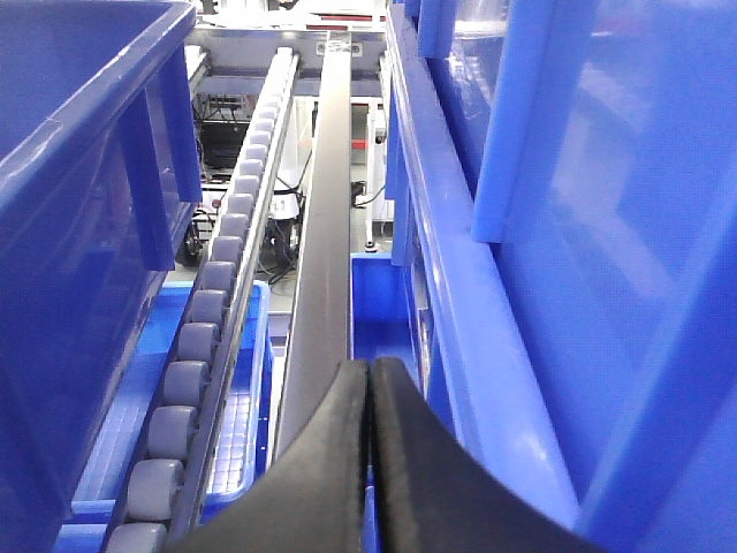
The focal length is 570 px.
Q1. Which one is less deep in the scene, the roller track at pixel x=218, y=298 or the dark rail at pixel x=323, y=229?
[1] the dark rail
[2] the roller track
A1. 2

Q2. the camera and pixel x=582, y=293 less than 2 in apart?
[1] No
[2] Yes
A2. 1

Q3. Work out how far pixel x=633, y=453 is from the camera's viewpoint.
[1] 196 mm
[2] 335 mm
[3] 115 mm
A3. 3

